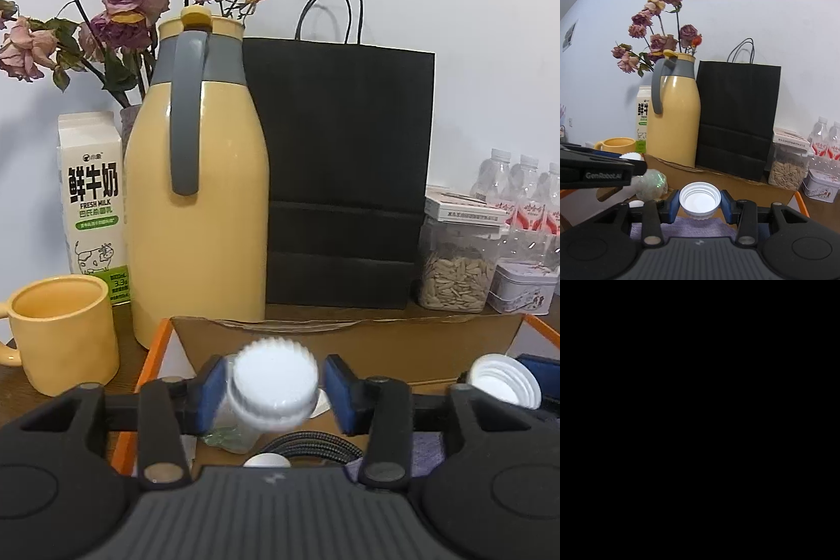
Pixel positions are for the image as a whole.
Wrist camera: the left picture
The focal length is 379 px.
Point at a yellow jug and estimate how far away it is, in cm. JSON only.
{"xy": [197, 235], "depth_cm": 30.1}
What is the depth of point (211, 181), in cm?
28.9
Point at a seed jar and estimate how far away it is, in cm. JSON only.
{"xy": [455, 265], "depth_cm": 44.2}
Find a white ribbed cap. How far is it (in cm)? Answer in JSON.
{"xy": [278, 381], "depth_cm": 14.4}
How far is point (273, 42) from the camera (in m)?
0.390
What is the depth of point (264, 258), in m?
0.364
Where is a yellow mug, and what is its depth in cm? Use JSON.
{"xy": [61, 336], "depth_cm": 25.3}
